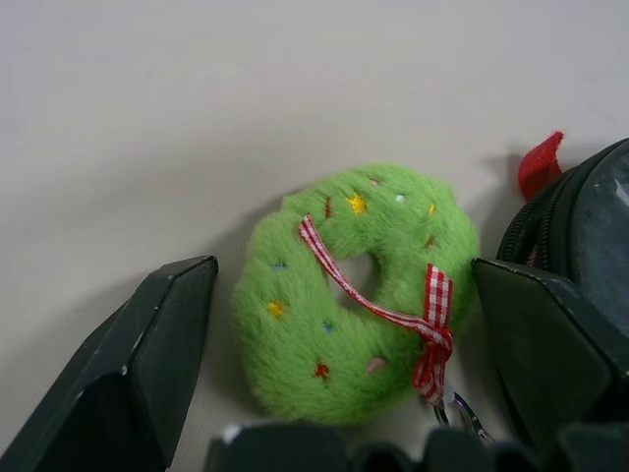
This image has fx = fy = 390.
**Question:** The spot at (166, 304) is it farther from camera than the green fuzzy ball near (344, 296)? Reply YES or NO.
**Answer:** NO

